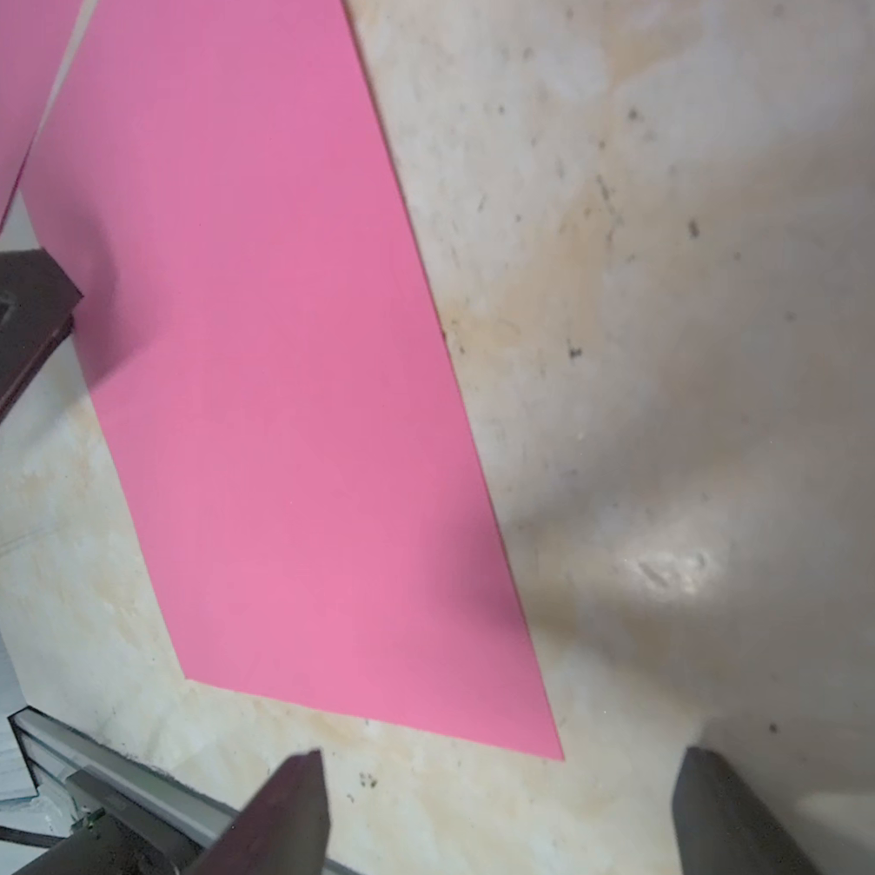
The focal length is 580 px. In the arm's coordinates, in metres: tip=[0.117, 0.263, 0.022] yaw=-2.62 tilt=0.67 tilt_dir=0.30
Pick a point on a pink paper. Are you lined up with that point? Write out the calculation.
Pink paper: at (215, 200)
Spot straight below the gripper: (558, 707)
Error right in the picture ≈ -0.095 m
Error up in the picture ≈ 0.081 m
Picture right, in the arm's axes = (cos(yaw), sin(yaw)) = (cos(-2.62), sin(-2.62)) = (-0.867, -0.498)
Picture up, in the arm's axes = (-sin(yaw), cos(yaw)) = (0.498, -0.867)
Move = error right × picture right + error up × picture up = -0.095 × (-0.867, -0.498) + 0.081 × (0.498, -0.867) = (0.123, -0.023) m
Target = tip + move = (0.117, 0.263) + (0.123, -0.023) = (0.240, 0.240) m
Length of the move = √(0.123² + (-0.023)²) = 0.125 m
Lined up (within 0.02 m)? 0.125 ≥ 0.02, so no
